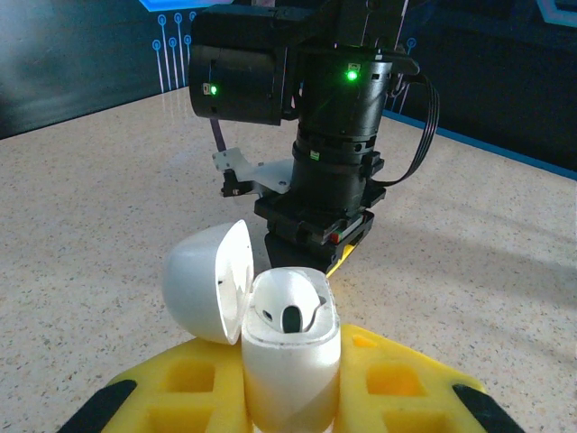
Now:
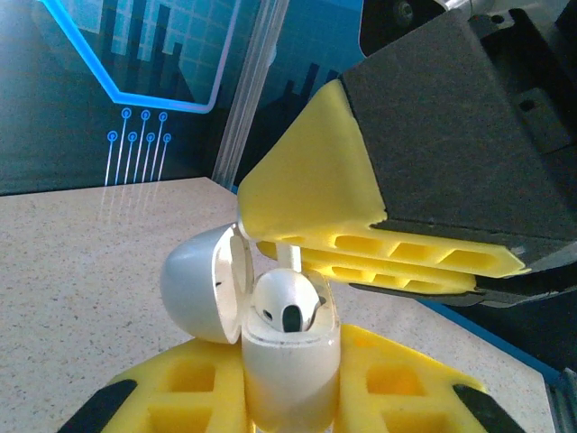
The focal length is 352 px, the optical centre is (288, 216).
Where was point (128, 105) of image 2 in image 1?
[161, 12]
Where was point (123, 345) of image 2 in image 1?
[214, 192]
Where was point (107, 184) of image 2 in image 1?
[164, 91]
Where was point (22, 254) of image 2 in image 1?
[124, 148]
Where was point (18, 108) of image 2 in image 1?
[81, 34]
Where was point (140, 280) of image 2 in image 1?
[213, 153]
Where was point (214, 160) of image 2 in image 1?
hidden
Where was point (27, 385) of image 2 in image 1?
[162, 217]
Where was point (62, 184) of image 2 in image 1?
[130, 96]
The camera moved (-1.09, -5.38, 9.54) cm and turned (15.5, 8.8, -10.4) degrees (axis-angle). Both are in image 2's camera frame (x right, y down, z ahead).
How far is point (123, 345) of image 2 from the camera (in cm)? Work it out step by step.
In image 1: (214, 192)
Lens distortion: small
Corrected for the turn = (214, 192) rotated by (-15.5, -8.8, 10.4) degrees = (151, 270)
Disparity in y = 270 − 345 = -75 px
Pixels from centre = 270 − 216 = 54 px
Depth = (focal length × move down − pixels from centre × move ahead) / disparity = (352 × (-5.38) − 54 × 9.54) / (-75) = (-1893.76 − 515.16) / (-75) = -2408.92 / (-75) = 32.1 cm
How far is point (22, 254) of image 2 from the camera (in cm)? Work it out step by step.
In image 1: (124, 148)
Lens distortion: small
Corrected for the turn = (124, 148) rotated by (-15.5, -8.8, 10.4) degrees = (66, 207)
Disparity in y = 207 − 254 = -47 px
Pixels from centre = 207 − 216 = -9 px
Depth = (focal length × move down − pixels from centre × move ahead) / disparity = (352 × (-5.38) − (-9) × 9.54) / (-47) = (-1893.76 − (-85.86)) / (-47) = -1807.9 / (-47) = 38.5 cm
